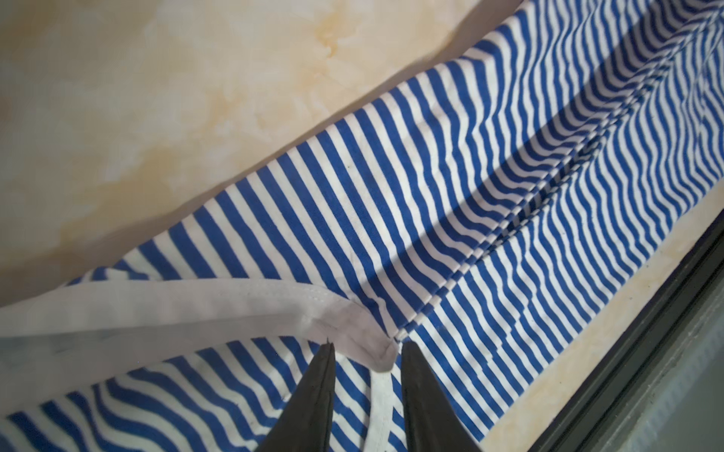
(1) Side offset from my fingertips to the cloth seen at (476, 208)? No need to be exact. Reply in plain English.
Solution: About 6 centimetres right, I think.
(2) With 3.4 centimetres more along my pointing direction, would I still be short of the cloth seen at (476, 208)? Return a boolean.
Solution: True
(3) Should the arm shift up or down, in the image from its camera, to be aimed at the cloth seen at (476, 208)? Reply in plain English.
Solution: Up, in its own frame.
